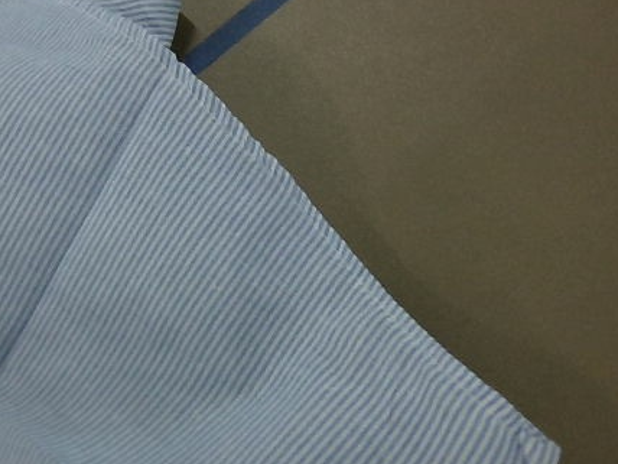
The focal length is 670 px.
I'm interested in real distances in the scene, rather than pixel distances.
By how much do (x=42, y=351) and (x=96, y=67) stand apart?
94 mm

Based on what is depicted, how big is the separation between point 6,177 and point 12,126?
0.017 metres

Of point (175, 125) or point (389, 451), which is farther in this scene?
point (175, 125)

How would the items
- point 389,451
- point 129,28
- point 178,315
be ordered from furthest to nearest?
1. point 129,28
2. point 178,315
3. point 389,451

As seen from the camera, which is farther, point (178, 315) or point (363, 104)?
point (363, 104)

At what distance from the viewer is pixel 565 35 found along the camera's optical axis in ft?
0.717

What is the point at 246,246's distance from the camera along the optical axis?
200 mm

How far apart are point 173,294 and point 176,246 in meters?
0.015

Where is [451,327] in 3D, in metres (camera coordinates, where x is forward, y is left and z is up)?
(0.203, -0.042, -0.028)

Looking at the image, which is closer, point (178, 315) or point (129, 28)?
point (178, 315)

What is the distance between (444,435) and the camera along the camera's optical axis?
177 millimetres

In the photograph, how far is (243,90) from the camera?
0.771 ft

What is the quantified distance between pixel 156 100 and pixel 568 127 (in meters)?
0.130

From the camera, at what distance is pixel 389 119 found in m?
0.223

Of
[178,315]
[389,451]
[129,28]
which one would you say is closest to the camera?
[389,451]

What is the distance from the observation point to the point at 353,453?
0.180 meters

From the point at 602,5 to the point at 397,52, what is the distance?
0.067 m

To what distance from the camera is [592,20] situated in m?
0.218

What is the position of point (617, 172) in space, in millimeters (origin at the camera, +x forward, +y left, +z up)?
(205, -93, 18)

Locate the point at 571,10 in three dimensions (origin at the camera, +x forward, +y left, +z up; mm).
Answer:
(220, -86, 72)

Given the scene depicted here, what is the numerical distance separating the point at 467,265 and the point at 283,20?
109 mm

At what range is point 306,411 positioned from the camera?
0.188 meters

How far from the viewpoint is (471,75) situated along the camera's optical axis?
221 millimetres
